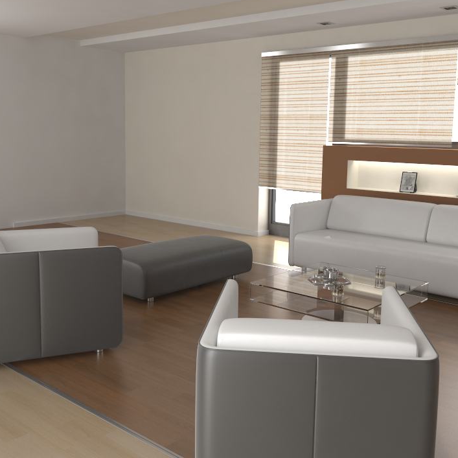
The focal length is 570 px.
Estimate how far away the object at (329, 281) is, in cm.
406.0
